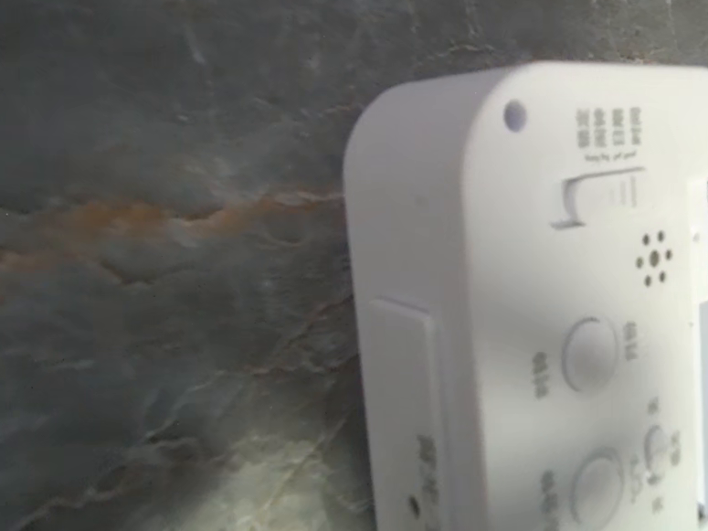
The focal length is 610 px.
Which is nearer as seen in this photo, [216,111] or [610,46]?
[216,111]

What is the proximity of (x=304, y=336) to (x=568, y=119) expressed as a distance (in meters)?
0.065

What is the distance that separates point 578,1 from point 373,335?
0.097 meters

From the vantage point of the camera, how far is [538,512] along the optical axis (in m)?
0.096

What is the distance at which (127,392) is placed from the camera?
0.385ft

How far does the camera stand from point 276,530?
0.426 feet

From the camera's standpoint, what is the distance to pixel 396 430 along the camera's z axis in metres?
0.112

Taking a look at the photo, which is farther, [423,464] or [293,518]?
[293,518]

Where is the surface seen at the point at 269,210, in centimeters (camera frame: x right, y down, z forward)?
(-1.4, -1.0, 12.3)

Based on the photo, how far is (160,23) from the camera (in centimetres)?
11.3

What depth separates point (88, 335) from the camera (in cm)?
11.4

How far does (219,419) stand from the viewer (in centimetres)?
12.4

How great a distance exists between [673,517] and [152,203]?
10.8 centimetres

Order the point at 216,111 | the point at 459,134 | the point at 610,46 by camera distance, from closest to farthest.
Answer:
the point at 459,134
the point at 216,111
the point at 610,46

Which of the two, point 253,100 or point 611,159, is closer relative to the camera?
point 611,159

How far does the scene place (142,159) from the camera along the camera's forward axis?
0.114 m

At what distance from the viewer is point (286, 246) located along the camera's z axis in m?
0.124

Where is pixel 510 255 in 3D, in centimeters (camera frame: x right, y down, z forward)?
(2.3, -0.1, 8.8)

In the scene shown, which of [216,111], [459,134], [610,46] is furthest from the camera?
[610,46]

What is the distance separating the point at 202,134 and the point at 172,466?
5.4 cm

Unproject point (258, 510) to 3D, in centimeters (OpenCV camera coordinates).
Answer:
(-1.6, 4.3, 12.8)

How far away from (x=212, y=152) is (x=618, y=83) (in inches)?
2.79

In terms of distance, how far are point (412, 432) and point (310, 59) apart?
0.220 ft
